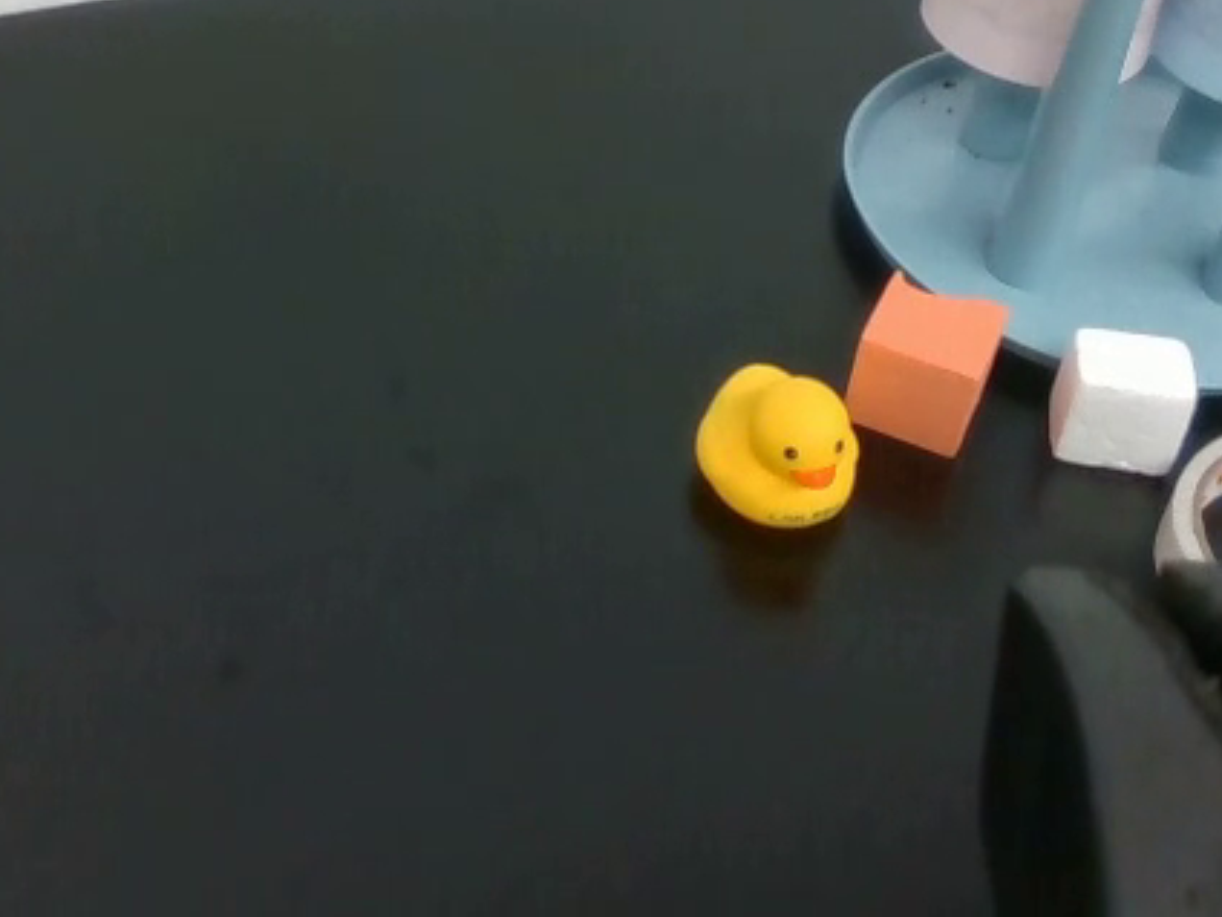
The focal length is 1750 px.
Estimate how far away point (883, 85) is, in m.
0.692
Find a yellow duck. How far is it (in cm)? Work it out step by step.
Pixel: (776, 445)
Edge pixels: (700, 423), (853, 474)
Span in the image = √((853 − 700)² + (474 − 423)²) = 161 px
Real span ≈ 4.7 cm
Depth = focal length × real span / span in the image = 1750 × 4.7 / 161 = 51.1 cm
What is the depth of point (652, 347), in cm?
58.1
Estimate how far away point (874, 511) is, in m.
0.530
